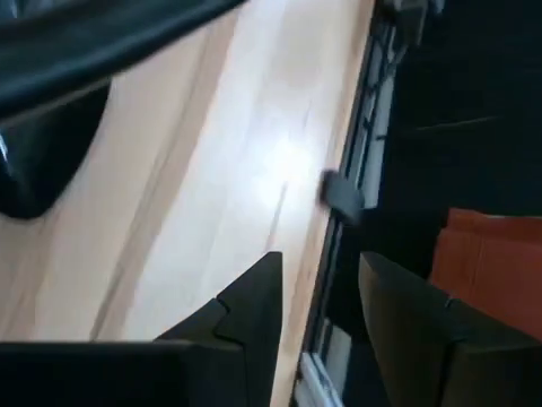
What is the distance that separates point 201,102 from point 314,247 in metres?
0.130

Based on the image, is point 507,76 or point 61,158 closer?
point 61,158

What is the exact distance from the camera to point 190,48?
0.181m

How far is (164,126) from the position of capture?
17.1cm

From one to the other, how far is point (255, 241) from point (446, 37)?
243.0 cm

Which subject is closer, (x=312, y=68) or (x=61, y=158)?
(x=61, y=158)

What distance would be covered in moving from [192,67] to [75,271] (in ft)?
0.352

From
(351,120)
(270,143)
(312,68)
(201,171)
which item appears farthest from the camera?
(351,120)

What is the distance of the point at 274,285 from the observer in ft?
0.275

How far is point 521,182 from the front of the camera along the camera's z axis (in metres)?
1.606

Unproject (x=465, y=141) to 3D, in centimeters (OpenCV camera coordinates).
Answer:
(100.8, -31.8, 183.6)

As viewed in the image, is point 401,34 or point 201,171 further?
point 401,34

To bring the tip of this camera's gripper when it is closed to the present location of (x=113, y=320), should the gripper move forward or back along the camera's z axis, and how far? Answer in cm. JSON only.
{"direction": "forward", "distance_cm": 4.7}

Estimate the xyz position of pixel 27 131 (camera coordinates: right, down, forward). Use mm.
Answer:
(-82, -24, 127)

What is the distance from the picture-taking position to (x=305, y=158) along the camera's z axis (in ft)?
0.831

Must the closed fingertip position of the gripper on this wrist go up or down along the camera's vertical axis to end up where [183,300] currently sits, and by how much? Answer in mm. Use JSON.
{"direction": "down", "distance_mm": 27}

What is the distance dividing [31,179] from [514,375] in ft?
0.472

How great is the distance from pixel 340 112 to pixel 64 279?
0.222 m

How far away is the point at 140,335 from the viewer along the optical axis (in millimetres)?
164

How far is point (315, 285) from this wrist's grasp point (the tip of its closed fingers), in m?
0.157

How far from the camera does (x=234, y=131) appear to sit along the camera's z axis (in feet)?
0.668

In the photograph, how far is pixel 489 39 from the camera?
1.969 m

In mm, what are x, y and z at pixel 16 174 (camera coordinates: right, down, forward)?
(-85, -10, 125)

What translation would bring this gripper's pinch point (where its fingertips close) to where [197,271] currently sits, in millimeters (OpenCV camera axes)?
(-53, 14, 78)

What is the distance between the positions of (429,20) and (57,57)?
0.347m

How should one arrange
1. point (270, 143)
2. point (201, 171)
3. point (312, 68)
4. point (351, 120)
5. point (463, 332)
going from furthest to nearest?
1. point (351, 120)
2. point (312, 68)
3. point (270, 143)
4. point (201, 171)
5. point (463, 332)

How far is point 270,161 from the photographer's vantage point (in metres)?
0.226
